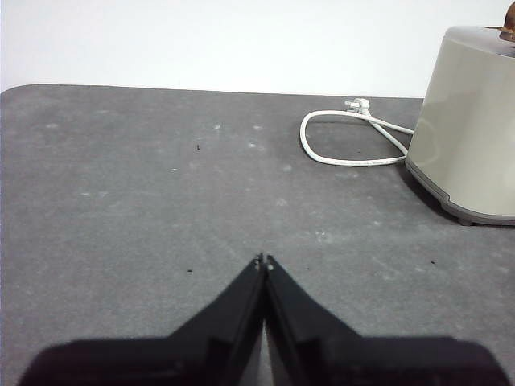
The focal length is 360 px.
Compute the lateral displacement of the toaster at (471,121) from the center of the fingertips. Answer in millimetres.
Maybe 199 mm to the right.
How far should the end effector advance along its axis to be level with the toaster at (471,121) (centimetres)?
Roughly 24.0 cm.
